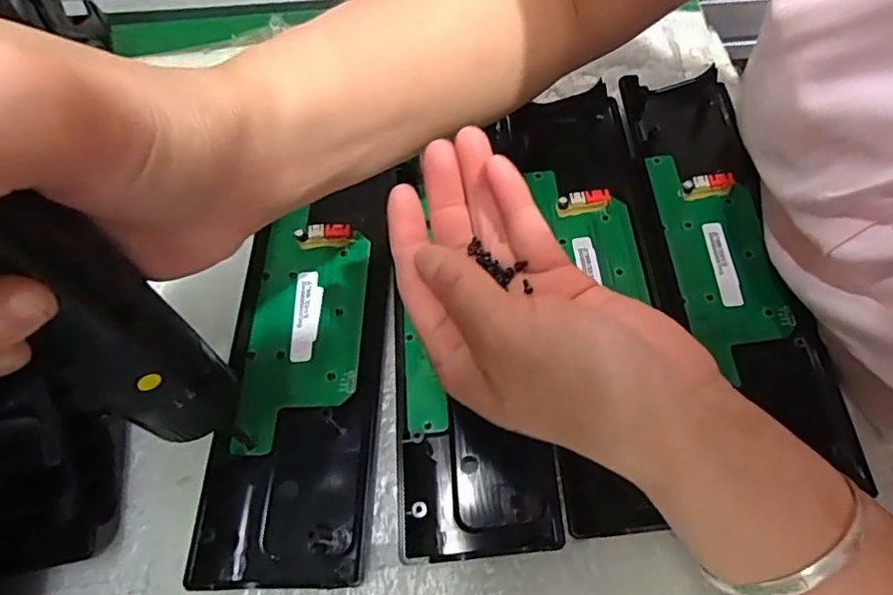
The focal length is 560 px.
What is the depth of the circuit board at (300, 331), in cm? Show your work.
Edge pixels: (301, 211), (268, 454)
Actual size ≈ 12.3 cm
Size in the image = √((301 - 268)² + (454 - 211)²) = 245 px
Distance from the camera = focal length × actual size / size in the image = 560 × 12.3 / 245 = 28.1 cm
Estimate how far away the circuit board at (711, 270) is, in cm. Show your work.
Edge pixels: (662, 155), (740, 386)
Actual size ≈ 12.7 cm
Size in the image = √((740 - 662)² + (386 - 155)²) = 244 px
Distance from the camera = focal length × actual size / size in the image = 560 × 12.7 / 244 = 29.1 cm
